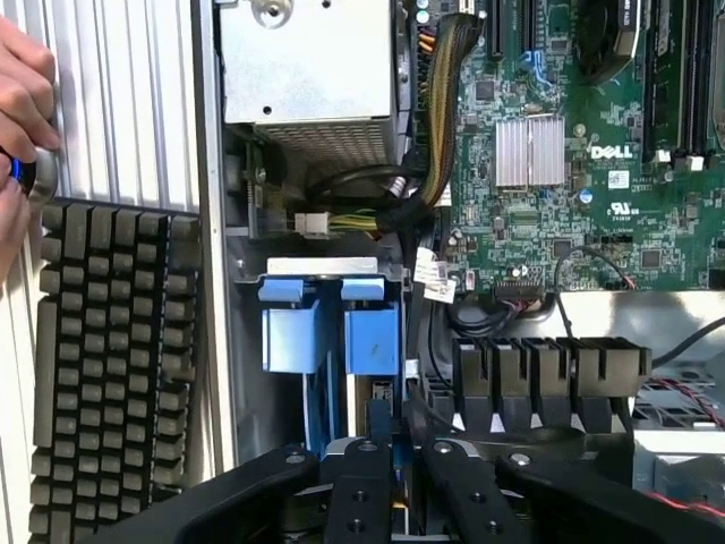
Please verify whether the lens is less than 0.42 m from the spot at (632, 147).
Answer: yes
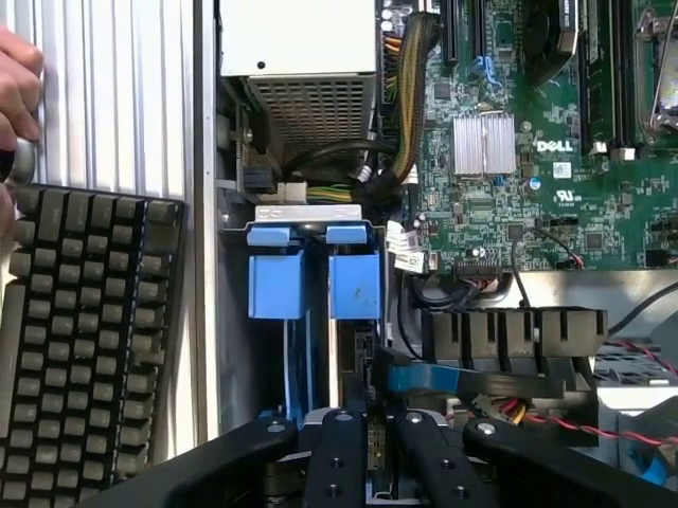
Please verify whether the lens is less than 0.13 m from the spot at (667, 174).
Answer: no
